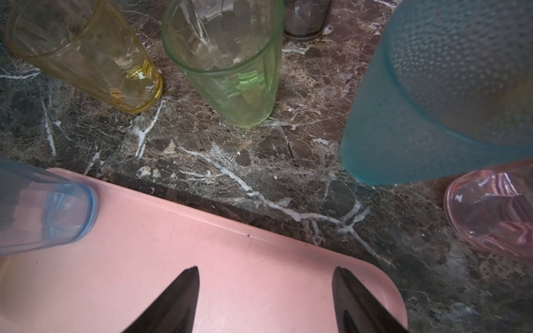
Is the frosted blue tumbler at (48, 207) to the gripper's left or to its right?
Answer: left
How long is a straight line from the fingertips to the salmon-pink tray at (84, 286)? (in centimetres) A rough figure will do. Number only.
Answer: 20
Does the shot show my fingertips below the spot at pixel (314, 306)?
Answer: no
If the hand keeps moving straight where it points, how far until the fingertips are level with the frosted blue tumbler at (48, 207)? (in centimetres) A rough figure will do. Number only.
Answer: 7
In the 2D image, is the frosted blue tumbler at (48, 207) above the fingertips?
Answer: yes
